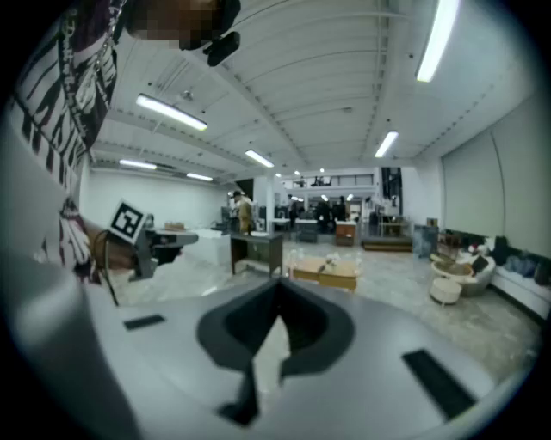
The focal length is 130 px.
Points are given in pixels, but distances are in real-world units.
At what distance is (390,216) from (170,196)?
898.0cm

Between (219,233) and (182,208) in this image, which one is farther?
(182,208)

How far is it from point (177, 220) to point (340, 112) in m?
6.852

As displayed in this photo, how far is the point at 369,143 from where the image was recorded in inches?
104.33

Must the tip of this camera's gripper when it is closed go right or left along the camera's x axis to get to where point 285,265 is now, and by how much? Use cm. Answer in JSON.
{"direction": "right", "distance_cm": 14.6}

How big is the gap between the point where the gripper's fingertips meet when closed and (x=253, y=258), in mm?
2467

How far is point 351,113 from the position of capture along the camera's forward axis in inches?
69.24

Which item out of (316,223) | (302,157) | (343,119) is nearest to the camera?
(343,119)

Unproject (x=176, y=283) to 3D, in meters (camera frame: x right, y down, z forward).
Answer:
(-1.664, 1.087, 1.636)

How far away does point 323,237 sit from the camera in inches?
177.00

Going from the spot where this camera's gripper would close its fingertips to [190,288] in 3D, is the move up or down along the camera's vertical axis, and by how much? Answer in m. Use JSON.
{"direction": "down", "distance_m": 1.045}

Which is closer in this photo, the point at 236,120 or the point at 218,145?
the point at 236,120

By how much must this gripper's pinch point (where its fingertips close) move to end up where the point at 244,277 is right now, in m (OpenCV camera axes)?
(-0.603, 1.020, 2.006)

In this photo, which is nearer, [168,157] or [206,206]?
[168,157]

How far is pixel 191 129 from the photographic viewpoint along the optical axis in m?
2.194

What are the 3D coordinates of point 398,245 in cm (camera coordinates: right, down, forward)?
(361.8, 88.5, 305.8)

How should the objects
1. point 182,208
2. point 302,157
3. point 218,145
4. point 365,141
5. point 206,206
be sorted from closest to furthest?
point 365,141, point 218,145, point 302,157, point 182,208, point 206,206

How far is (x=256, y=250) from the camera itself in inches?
85.65

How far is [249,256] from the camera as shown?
245.7cm

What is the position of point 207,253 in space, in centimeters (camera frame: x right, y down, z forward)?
(-159.0, 84.8, 263.5)

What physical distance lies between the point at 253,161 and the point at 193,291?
4.233 metres

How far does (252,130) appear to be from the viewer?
2.491 m

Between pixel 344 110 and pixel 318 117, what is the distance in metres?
0.490

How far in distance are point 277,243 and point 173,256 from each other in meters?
1.804

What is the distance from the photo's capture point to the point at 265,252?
89.38 inches

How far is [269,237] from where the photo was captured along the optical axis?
1878mm

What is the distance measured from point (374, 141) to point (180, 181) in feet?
24.249
